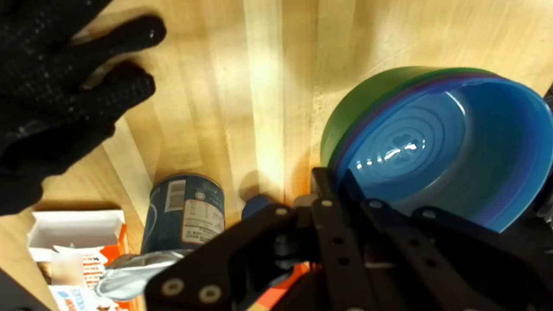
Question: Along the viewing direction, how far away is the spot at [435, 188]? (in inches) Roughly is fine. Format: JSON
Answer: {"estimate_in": 9}

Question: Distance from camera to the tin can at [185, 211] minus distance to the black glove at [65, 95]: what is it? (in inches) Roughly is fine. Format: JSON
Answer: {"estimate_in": 3}

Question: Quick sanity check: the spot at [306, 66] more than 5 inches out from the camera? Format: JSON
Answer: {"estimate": true}

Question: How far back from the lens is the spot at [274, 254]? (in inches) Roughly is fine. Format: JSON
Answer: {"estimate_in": 5}

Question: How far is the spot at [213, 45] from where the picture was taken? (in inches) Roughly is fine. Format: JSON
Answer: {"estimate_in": 9}

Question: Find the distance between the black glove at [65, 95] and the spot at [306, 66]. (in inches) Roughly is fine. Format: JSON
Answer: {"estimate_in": 7}

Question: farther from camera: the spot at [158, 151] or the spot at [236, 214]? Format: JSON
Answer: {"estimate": "spot at [236, 214]"}

